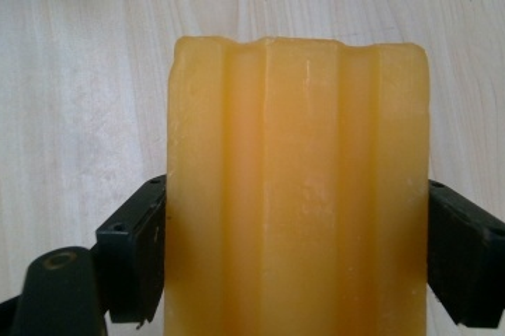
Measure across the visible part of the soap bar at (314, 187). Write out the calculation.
Actual size ≈ 6.5 cm
Endpoints: (168, 185), (427, 190)
Size in the image = √((427 - 168)² + (190 - 185)²) = 259 px
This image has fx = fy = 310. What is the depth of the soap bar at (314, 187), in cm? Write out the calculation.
Distance from the camera = focal length × actual size / size in the image = 310 × 6.5 / 259 = 7.8 cm
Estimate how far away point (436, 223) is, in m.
0.078
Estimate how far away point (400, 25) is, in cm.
20.7
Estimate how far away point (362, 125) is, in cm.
7.5
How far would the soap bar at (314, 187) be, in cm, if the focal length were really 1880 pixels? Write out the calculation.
Distance from the camera = focal length × actual size / size in the image = 1880 × 6.5 / 259 = 47.2 cm
